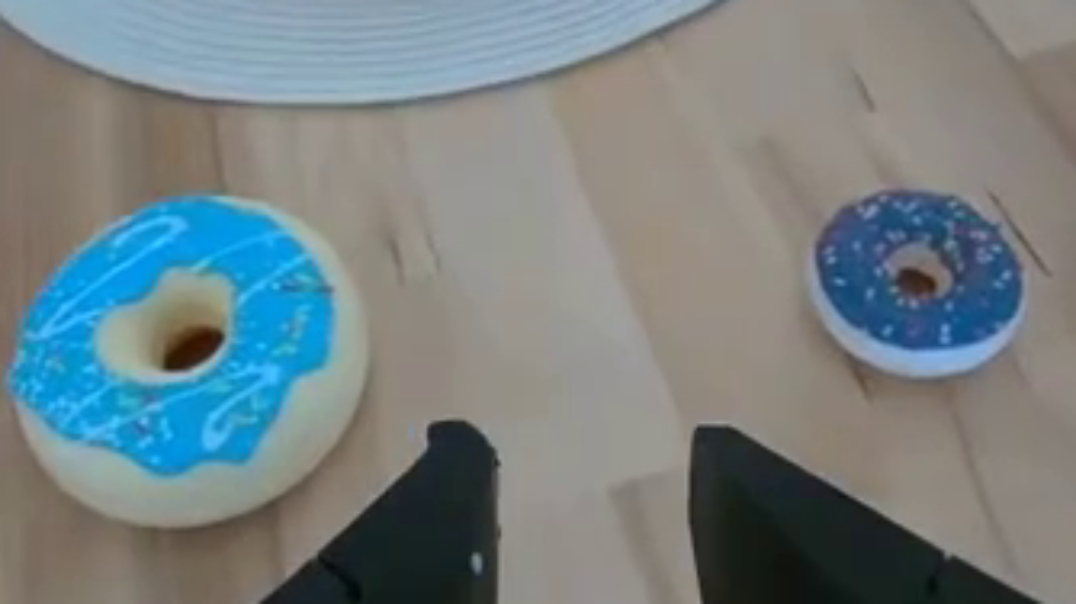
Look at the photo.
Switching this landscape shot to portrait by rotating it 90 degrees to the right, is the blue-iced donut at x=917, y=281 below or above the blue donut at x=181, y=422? below
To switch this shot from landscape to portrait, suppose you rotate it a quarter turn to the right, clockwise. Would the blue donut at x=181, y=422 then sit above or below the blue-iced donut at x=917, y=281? above
